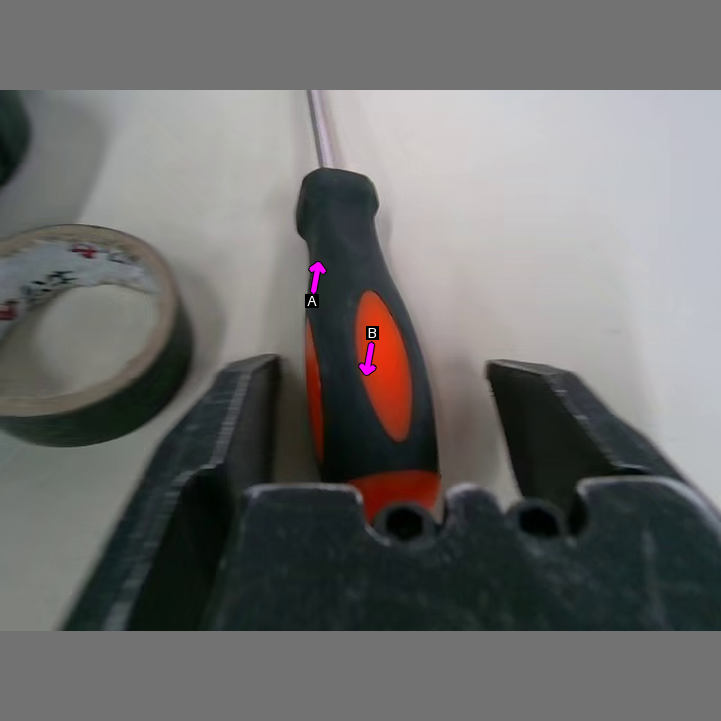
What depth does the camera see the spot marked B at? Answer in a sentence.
The spot marked B is at a depth of 3 in.
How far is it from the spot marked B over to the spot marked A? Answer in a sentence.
The distance separating the spot marked B and the spot marked A is roughly 1 in.
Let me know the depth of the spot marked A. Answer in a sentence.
The estimated depth of the spot marked A from the camera is 4 in.
